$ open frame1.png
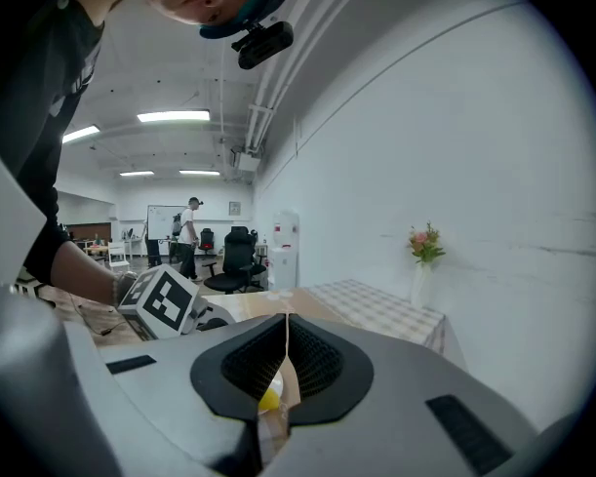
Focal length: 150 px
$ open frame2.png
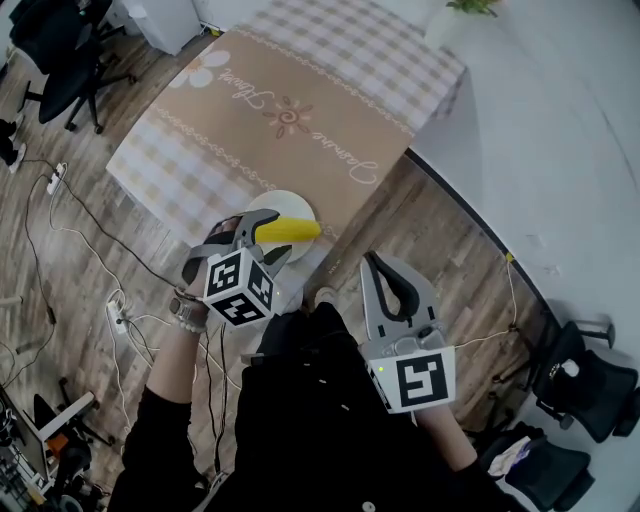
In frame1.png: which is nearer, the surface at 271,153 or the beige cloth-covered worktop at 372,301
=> The beige cloth-covered worktop at 372,301
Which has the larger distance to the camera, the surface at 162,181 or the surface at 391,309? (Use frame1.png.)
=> The surface at 162,181
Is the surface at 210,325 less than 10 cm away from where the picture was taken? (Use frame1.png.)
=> No
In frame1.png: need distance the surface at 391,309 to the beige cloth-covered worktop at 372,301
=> 10.3 cm
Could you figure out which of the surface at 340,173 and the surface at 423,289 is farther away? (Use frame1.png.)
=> The surface at 340,173
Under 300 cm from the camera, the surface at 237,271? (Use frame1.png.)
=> Yes
